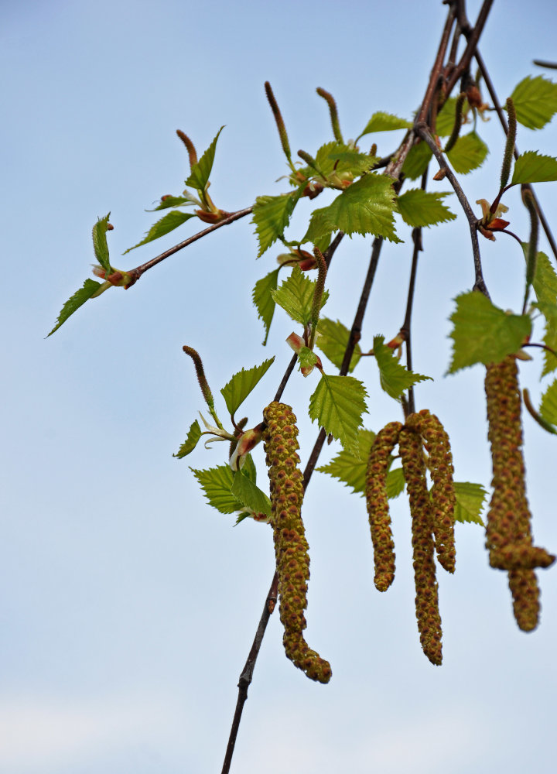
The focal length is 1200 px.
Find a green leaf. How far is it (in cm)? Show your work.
Pixel: (358, 210)
Edges: (302, 240), (395, 196)
Span in the image = sqrt((395 - 302)**2 + (240 - 196)**2) = 103 px
Physical span ~ 2.6 cm
Depth = focal length * physical span / span in the image = 1200 * 2.6 / 103 = 30.3 cm
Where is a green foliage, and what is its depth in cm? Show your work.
Pixel: (484, 331)
Edges: (452, 337), (531, 323)
Span in the image = sqrt((531 - 452)**2 + (337 - 323)**2) = 80 px
Physical span ~ 1.5 cm
Depth = focal length * physical span / span in the image = 1200 * 1.5 / 80 = 22.5 cm
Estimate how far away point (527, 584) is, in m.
0.21
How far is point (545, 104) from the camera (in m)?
0.38
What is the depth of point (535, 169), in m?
0.28
